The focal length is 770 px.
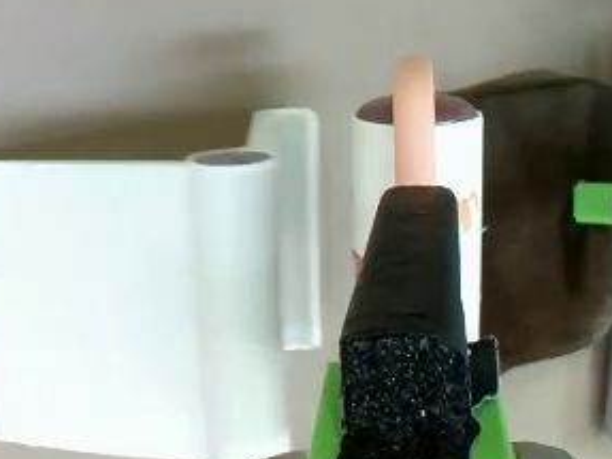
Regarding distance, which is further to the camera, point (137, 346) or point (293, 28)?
point (293, 28)

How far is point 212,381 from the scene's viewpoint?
0.23m

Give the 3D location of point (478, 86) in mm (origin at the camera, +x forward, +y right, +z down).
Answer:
(396, 91, -75)

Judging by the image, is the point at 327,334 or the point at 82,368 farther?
the point at 327,334

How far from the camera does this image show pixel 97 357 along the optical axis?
0.792 feet

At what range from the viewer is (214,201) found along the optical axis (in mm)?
208

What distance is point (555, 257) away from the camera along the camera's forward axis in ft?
1.46

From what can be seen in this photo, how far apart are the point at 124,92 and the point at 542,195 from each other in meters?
0.25

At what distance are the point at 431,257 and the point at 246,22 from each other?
0.625ft

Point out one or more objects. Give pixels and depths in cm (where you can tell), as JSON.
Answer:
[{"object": "roller", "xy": [425, 139]}, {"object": "stand", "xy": [111, 312], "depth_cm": 23.5}]

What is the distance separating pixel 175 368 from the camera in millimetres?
236

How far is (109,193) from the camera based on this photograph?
225mm

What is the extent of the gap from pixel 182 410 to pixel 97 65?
122 mm

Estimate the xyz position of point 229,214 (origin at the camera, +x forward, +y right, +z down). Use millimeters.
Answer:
(209, -21, -4)

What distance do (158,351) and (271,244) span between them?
5.3 cm

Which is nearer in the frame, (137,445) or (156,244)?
(156,244)

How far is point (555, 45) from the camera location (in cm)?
43.9

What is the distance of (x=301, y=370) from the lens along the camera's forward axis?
0.35 meters
